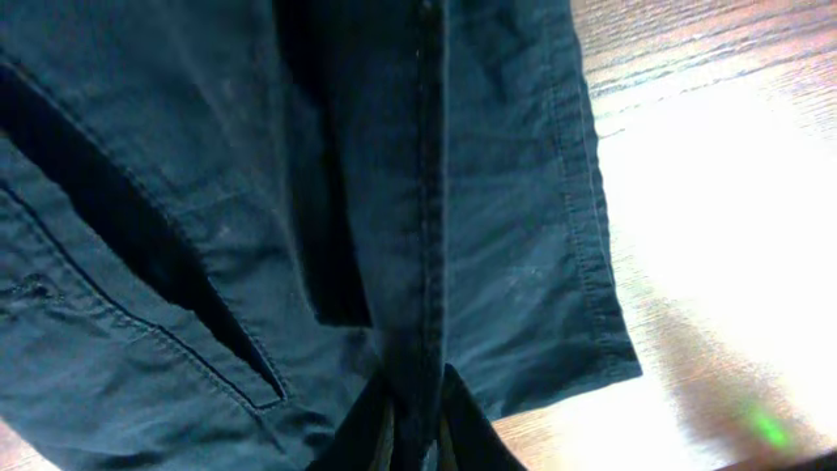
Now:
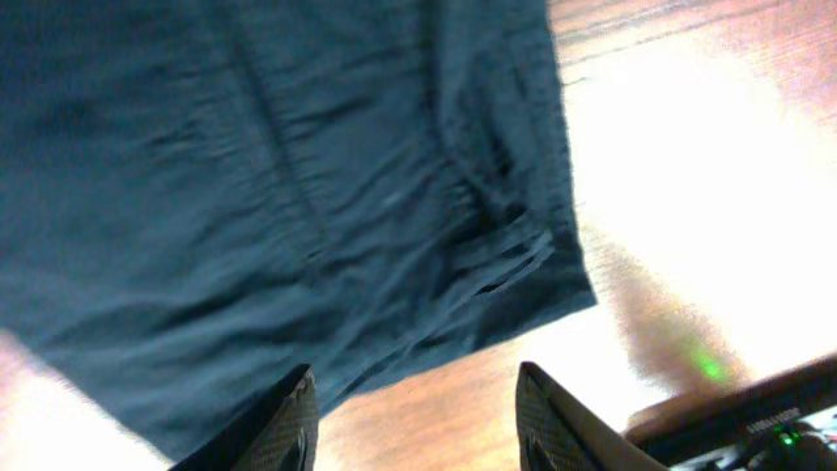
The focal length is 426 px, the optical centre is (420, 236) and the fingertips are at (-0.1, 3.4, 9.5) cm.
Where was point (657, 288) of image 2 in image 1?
[709, 347]
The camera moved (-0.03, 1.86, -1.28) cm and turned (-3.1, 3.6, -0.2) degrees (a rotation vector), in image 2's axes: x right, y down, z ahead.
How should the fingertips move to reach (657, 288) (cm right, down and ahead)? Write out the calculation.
Match in image 1: (709, 347)
Lens distortion: small
Corrected for the turn = (709, 347) rotated by (3.1, -3.6, 0.2) degrees = (668, 320)
Disparity in y = 320 - 288 = 32 px
Pixels from centre = 320 - 236 = 84 px
Depth = (focal length * move down - pixels from centre * move ahead) / disparity = (426 * 1.86 - 84 * (-1.28)) / 32 = (792.36 - (-107.52)) / 32 = 899.88 / 32 = 28.1 cm
Right of the camera = (x - centre x) * depth / focal length = (657 - 420) * 28.1 / 426 = 15.6 cm
Down from the camera = (y - centre y) * depth / focal length = (288 - 236) * 28.1 / 426 = 3.4 cm
From the fingertips = (right, down, depth) - fingertips = (15.6, 3.4, 28.1) - (-0.1, 3.4, 9.5) = (15.7, 0.0, 18.6) cm
Between the fingers? no
